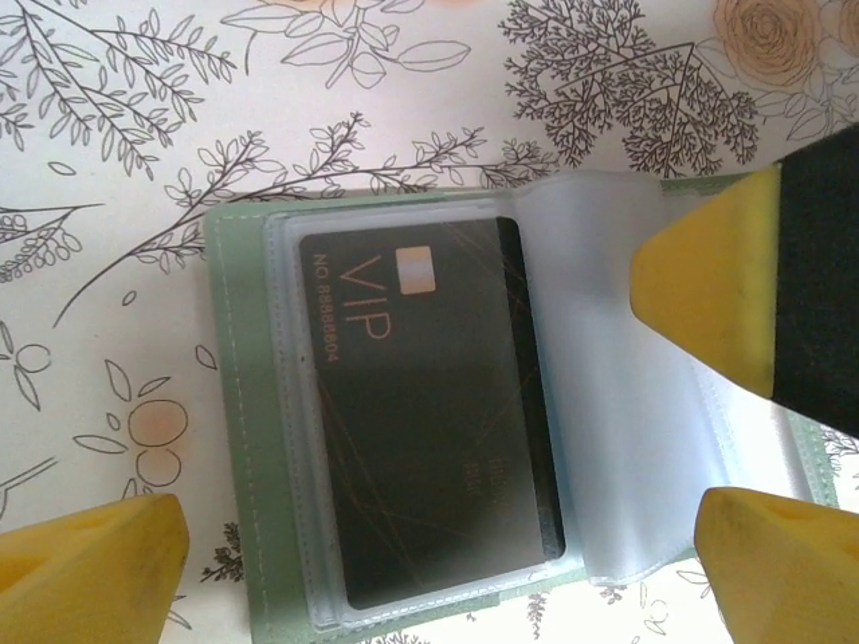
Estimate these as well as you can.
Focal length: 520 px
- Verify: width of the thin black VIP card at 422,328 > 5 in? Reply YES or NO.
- NO
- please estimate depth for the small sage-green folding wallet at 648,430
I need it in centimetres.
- Depth: 12.4 cm.
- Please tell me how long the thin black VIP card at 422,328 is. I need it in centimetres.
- It comes to about 8.4 cm.
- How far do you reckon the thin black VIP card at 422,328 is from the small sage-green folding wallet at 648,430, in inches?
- approx 2.3 in
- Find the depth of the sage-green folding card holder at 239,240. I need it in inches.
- It's roughly 4.9 in from the lens.
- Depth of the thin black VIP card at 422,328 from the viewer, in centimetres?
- Roughly 12.3 cm from the viewpoint.
